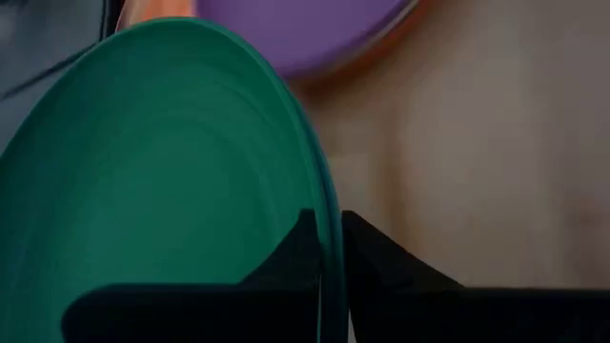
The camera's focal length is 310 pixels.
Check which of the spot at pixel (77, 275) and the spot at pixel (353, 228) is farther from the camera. It's the spot at pixel (77, 275).
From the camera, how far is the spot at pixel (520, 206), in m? Roughly 0.151 m from the viewpoint.
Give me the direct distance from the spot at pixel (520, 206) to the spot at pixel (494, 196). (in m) Straight line: 0.012 m.
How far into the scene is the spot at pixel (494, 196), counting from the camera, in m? Approximately 0.158 m.
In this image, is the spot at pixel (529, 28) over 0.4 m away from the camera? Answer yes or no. No
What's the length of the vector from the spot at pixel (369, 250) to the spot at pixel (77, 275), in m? About 0.201 m.
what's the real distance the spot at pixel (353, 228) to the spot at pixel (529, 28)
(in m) Roughly 0.159 m in a straight line.
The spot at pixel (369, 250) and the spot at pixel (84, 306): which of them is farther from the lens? The spot at pixel (369, 250) lies farther out.
